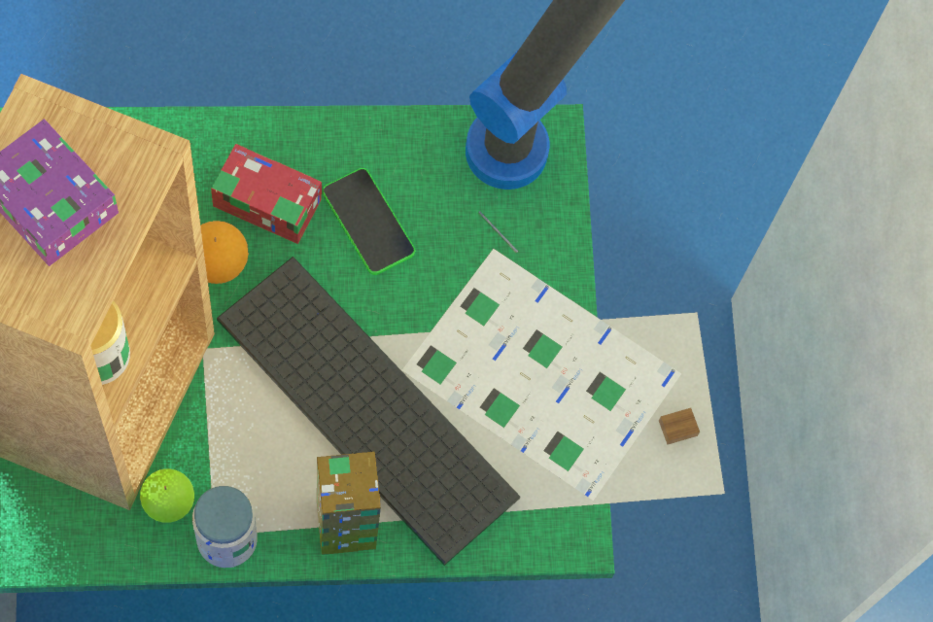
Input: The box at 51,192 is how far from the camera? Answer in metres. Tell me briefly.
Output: Looks like 2.04 m.
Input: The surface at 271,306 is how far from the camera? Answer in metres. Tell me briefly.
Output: Looks like 2.66 m.
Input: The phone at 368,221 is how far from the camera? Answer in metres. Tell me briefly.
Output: Looks like 2.72 m.
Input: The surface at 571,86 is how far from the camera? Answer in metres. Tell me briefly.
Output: Looks like 3.70 m.
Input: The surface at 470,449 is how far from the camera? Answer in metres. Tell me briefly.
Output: Looks like 2.61 m.
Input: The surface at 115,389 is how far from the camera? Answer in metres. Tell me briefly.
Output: Looks like 2.31 m.
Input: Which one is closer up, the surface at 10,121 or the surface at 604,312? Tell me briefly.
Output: The surface at 10,121 is closer.
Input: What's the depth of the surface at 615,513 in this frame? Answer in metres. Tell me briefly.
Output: Close to 3.42 m.
